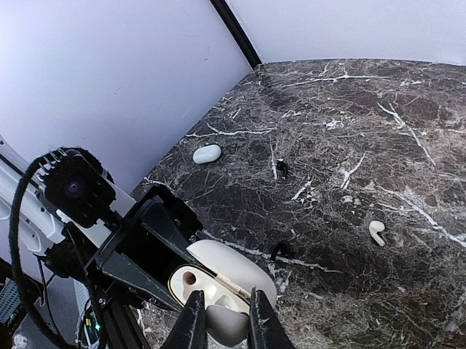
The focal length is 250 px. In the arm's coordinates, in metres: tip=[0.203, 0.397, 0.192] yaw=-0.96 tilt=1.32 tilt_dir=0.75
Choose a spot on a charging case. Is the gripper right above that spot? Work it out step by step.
Charging case: pixel (227, 276)
Where the gripper would land: (316, 345)
Gap right in the image ≈ -0.004 m
Gap up in the image ≈ 0.016 m
Image right, in the arm's axes = (cos(yaw), sin(yaw)) = (cos(-0.96), sin(-0.96)) = (0.574, -0.819)
Image up, in the arm's axes = (-sin(yaw), cos(yaw)) = (0.819, 0.574)
Move = gap right × image right + gap up × image up = -0.004 × (0.574, -0.819) + 0.016 × (0.819, 0.574) = (0.011, 0.012) m
New position = tip + move = (0.203, 0.397) + (0.011, 0.012) = (0.214, 0.409) m
Length of the move = √(0.011² + 0.012²) = 0.016 m
Lined up (within 0.02 m)? 0.016 < 0.02, so yes
